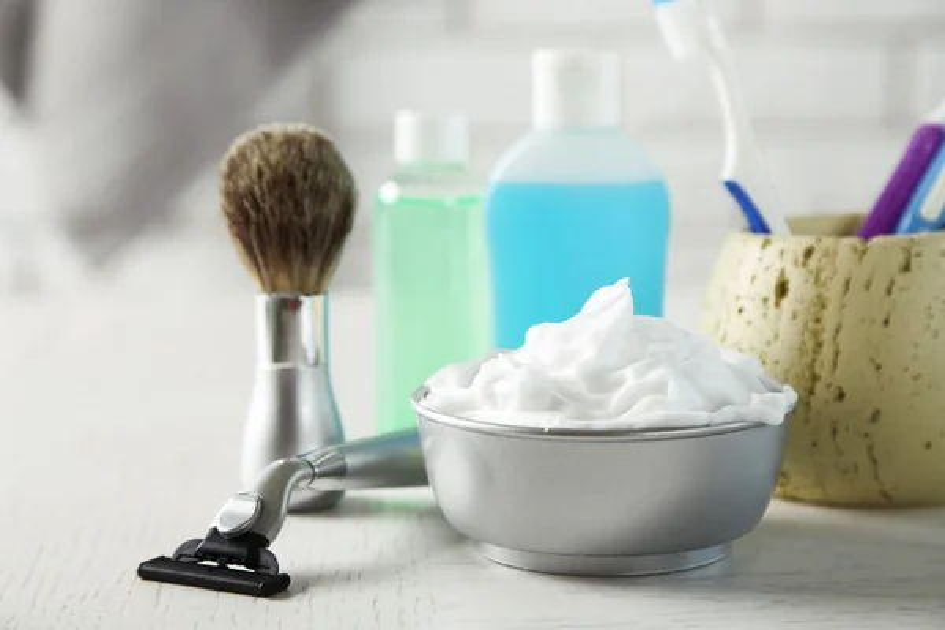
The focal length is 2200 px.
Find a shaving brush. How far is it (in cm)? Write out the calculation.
Location: (290, 282)
Opposite edges: (287, 125), (296, 509)
Size in pixels = sqrt((296 - 287)^2 + (509 - 125)^2) = 384 px
Physical size ≈ 12.5 cm
Depth = focal length * physical size / size in pixels = 2200 * 12.5 / 384 = 71.6 cm
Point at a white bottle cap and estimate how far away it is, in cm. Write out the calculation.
Location: (575, 88)
Opposite edges: (533, 90), (619, 88)
Size in pixels = sqrt((619 - 533)^2 + (90 - 88)^2) = 86 px
Physical size ≈ 3.0 cm
Depth = focal length * physical size / size in pixels = 2200 * 3.0 / 86 = 76.7 cm
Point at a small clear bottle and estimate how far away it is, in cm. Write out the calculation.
Location: (427, 263)
Opposite edges: (415, 424), (443, 115)
Size in pixels = sqrt((443 - 415)^2 + (424 - 115)^2) = 310 px
Physical size ≈ 11.2 cm
Depth = focal length * physical size / size in pixels = 2200 * 11.2 / 310 = 79.5 cm
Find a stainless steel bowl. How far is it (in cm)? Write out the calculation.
Location: (600, 492)
Opposite edges: (430, 482), (767, 498)
Size in pixels = sqrt((767 - 430)^2 + (498 - 482)^2) = 337 px
Physical size ≈ 9.7 cm
Depth = focal length * physical size / size in pixels = 2200 * 9.7 / 337 = 63.3 cm
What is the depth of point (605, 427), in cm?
62.4
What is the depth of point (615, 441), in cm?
62.3
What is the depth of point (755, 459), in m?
0.646
